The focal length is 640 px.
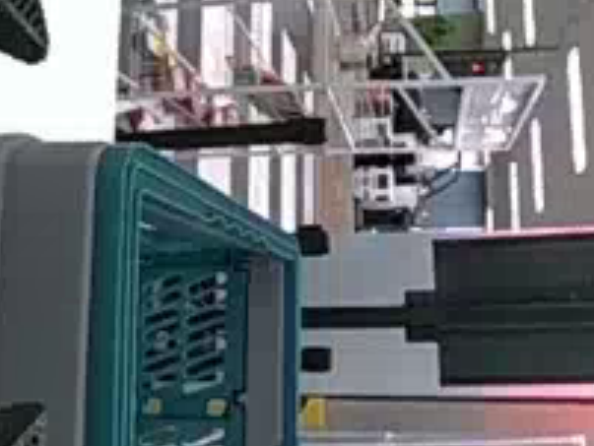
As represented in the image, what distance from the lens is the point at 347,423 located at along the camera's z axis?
2132mm

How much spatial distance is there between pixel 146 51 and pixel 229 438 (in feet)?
4.925

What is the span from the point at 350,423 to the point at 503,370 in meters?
0.825

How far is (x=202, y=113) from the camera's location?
2.074 metres

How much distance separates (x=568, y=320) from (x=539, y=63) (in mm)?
5659

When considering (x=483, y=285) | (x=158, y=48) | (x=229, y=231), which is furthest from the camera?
(x=158, y=48)

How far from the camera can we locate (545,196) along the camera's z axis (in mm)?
5875

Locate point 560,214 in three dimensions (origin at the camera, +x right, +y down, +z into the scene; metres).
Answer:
(2.387, -0.079, 5.761)

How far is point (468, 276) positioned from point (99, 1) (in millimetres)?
995

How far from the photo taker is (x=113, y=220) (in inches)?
9.62

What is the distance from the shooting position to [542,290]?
4.453ft

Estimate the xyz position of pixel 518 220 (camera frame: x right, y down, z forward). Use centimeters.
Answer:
(203.8, -2.5, 585.0)

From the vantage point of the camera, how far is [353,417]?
2.131 metres

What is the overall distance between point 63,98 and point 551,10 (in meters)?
6.639

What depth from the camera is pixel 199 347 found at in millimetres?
516

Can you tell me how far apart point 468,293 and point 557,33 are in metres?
5.750

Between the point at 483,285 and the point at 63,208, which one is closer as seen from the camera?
the point at 63,208

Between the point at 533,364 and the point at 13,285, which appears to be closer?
the point at 13,285

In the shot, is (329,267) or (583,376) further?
(329,267)

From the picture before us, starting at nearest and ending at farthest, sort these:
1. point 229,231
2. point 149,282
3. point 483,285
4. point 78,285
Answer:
point 78,285
point 229,231
point 149,282
point 483,285

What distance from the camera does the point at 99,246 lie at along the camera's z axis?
243 millimetres

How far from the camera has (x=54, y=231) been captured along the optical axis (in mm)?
244

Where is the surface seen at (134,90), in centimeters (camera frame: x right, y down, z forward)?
(-46.1, -37.8, 183.1)
